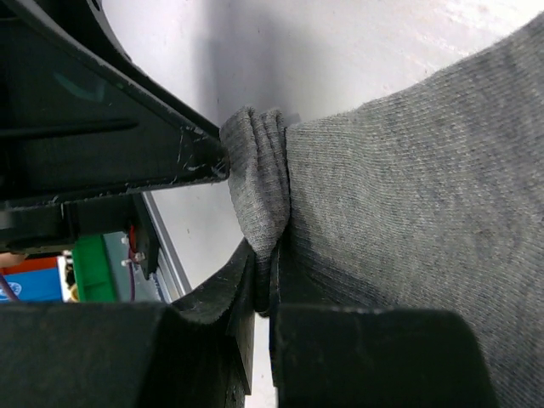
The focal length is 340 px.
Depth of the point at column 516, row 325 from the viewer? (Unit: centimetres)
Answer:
Its depth is about 7 centimetres.
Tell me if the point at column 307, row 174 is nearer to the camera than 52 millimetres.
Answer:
nope
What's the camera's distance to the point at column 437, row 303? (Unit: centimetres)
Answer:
That's 9 centimetres.
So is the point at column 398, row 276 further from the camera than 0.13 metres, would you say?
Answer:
nope
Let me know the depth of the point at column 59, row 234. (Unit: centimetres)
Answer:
I'd estimate 35 centimetres.
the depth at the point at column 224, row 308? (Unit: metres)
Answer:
Roughly 0.07 metres from the viewpoint.
